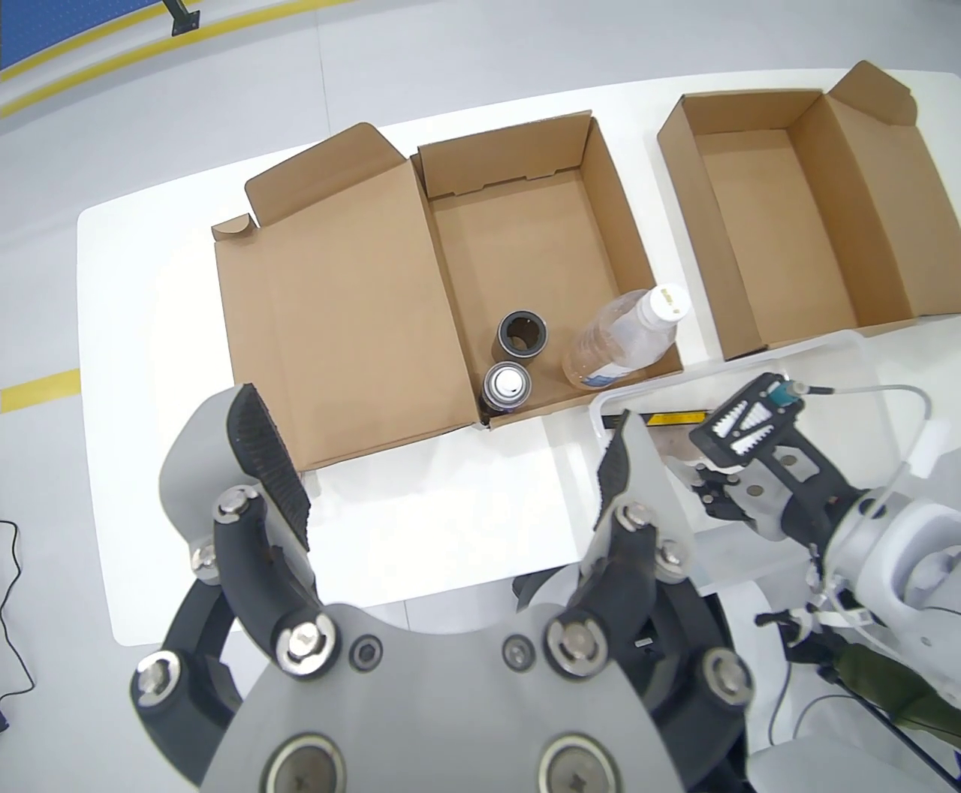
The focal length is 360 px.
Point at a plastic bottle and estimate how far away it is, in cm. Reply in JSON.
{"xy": [625, 338], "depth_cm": 28.7}
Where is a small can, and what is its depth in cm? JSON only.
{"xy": [504, 384], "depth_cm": 32.5}
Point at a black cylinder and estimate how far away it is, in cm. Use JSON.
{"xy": [520, 335], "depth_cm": 39.7}
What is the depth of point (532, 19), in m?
1.413
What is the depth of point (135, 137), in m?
1.385
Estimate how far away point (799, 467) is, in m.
0.235
